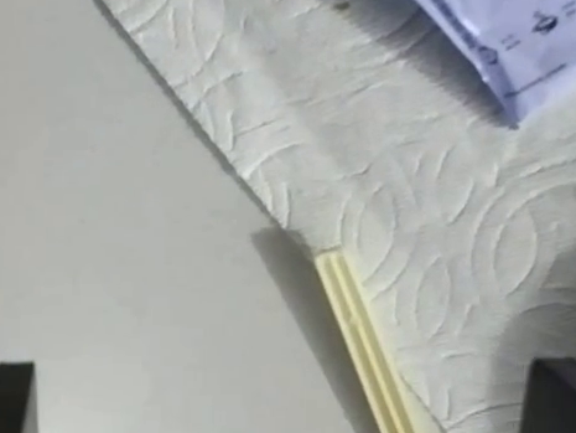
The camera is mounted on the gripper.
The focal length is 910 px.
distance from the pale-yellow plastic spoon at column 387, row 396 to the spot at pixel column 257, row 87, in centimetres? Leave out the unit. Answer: 10.4
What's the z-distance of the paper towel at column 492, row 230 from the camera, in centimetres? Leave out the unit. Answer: 27.4
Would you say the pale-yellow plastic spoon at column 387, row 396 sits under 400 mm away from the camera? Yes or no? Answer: yes
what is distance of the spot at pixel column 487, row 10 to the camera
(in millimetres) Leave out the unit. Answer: 246
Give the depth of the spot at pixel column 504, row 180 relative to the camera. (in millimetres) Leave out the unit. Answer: 269
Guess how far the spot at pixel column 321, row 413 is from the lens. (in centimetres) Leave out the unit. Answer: 30.1
